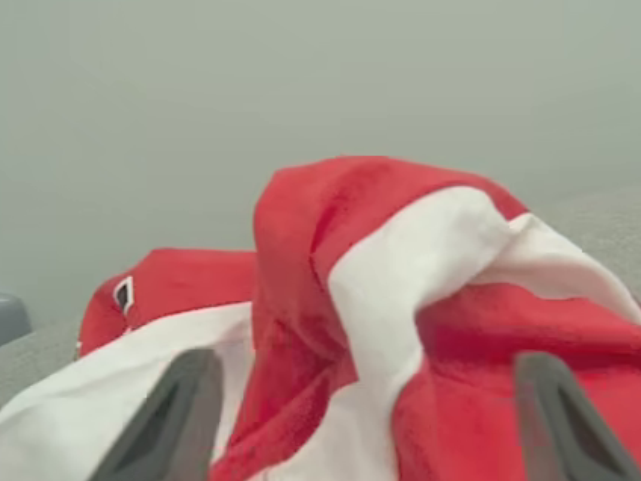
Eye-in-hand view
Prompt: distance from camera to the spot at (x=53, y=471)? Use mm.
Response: 184 millimeters

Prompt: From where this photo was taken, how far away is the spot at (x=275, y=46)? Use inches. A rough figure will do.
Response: 26 inches

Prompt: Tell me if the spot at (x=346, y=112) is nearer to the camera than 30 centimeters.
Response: no

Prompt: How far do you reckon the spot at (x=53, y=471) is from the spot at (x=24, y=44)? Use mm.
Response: 472 millimeters

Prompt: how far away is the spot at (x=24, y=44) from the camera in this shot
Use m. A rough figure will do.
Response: 0.58 meters

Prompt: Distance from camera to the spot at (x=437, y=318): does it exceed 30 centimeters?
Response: no

